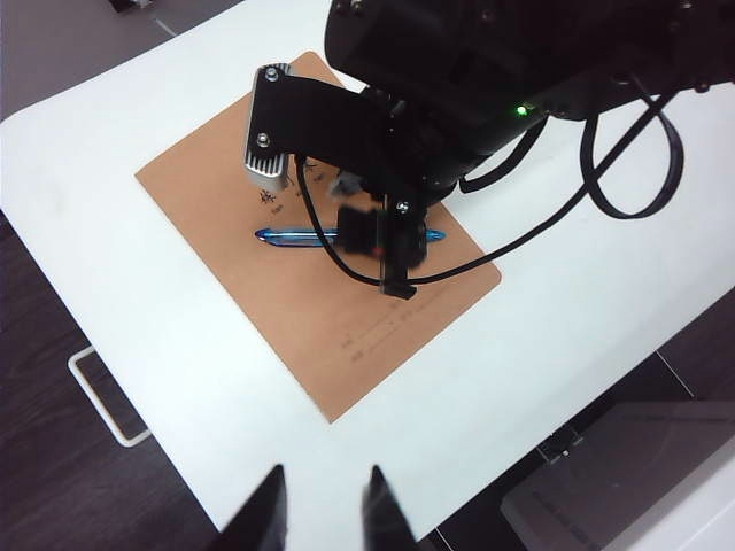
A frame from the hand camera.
How much does the wrist need to advance for the fingertips to be even with the pen? Roughly is fine. Say it as you would aloud.
=> three hundred ten millimetres
Please say if the pen is on the left or right of the tool.
=> left
